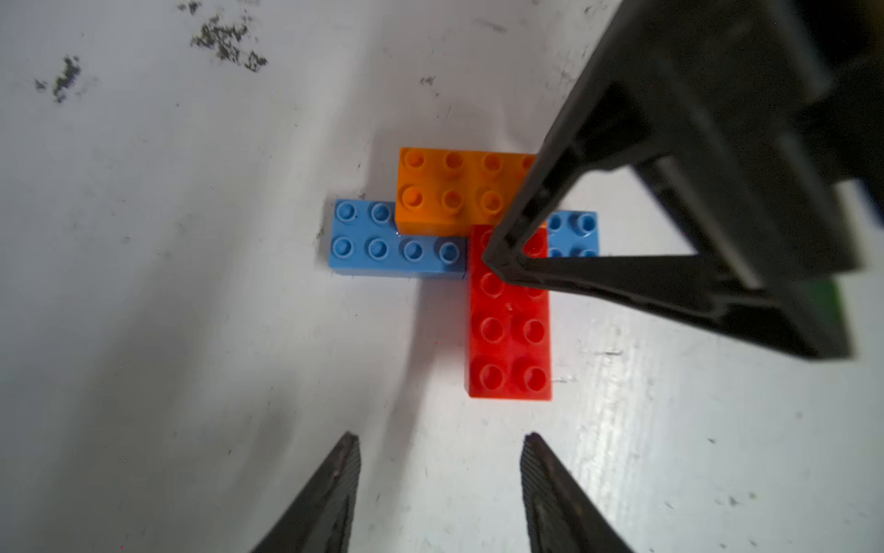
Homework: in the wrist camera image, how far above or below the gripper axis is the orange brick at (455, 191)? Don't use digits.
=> six centimetres up
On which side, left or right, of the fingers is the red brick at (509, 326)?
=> right
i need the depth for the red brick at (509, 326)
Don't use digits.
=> twelve centimetres
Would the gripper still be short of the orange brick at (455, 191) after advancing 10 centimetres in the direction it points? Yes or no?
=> no
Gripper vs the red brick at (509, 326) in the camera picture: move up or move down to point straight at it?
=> up
